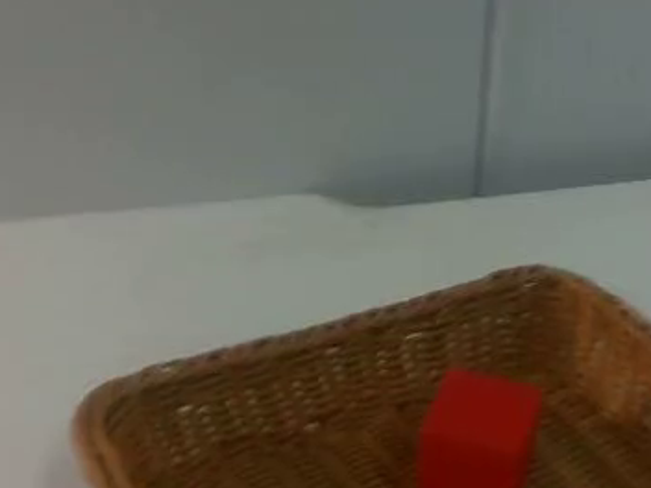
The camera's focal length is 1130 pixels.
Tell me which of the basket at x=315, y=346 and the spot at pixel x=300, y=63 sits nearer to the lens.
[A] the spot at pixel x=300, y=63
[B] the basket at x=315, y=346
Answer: [B] the basket at x=315, y=346
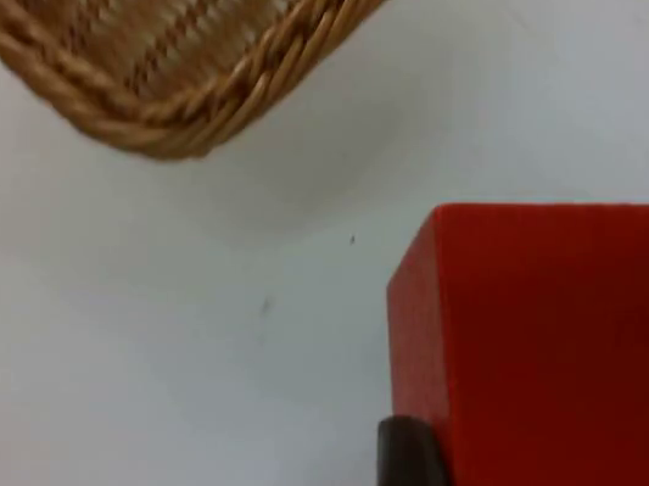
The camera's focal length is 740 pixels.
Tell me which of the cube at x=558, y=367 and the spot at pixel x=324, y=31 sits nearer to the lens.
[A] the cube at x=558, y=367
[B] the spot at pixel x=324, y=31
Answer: [A] the cube at x=558, y=367
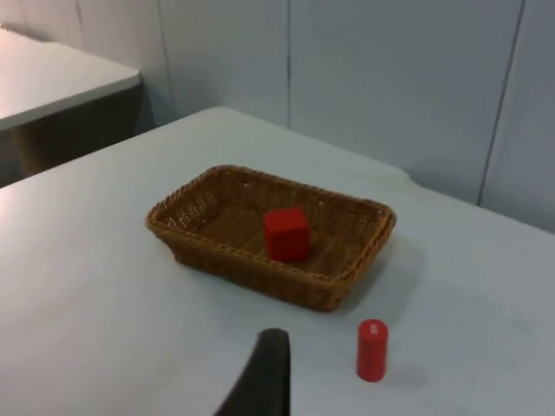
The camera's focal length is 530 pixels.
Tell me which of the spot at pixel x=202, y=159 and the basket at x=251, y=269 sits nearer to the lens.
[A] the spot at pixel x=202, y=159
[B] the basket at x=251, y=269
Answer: [B] the basket at x=251, y=269
